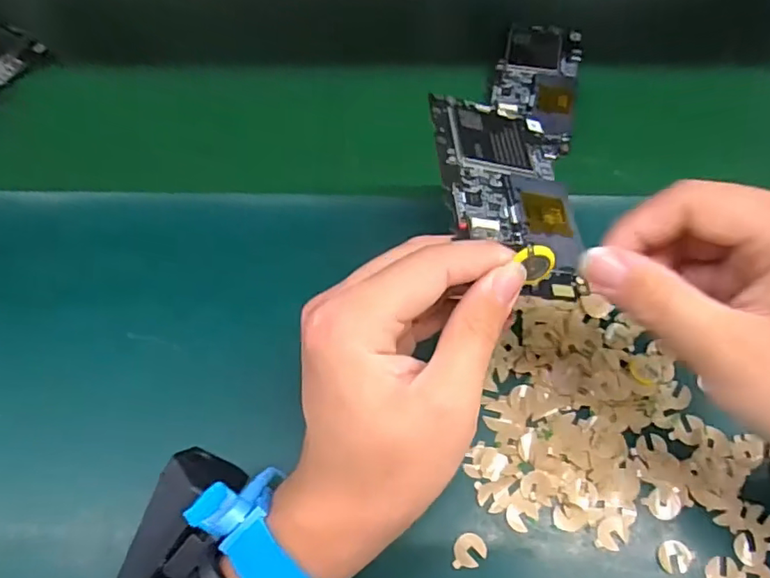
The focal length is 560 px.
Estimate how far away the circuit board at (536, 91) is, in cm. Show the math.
Opposite edges: (570, 29), (553, 158)
Real size ≈ 9.8 cm
Size in pixels = √((570 - 553)² + (158 - 29)²) = 130 px
Depth = focal length · real size / size in pixels = 560 · 9.8 / 130 = 42.2 cm
